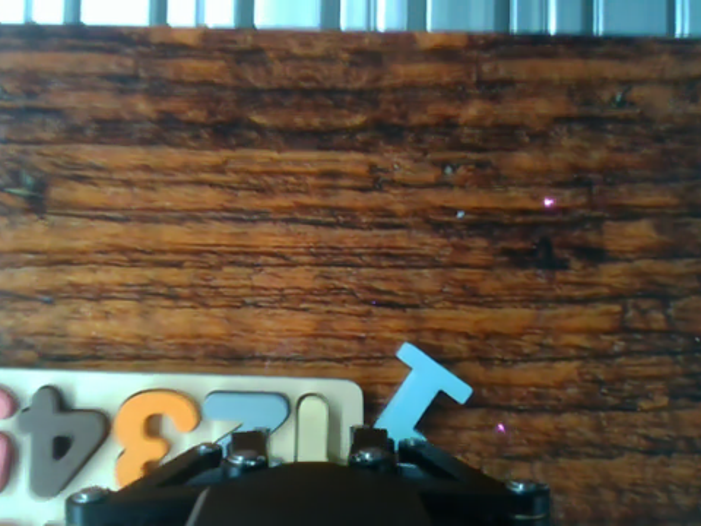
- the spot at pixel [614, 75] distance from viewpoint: 30.3 cm
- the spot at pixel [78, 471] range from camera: 26.9 cm
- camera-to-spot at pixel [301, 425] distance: 27.9 cm
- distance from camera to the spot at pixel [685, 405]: 29.6 cm
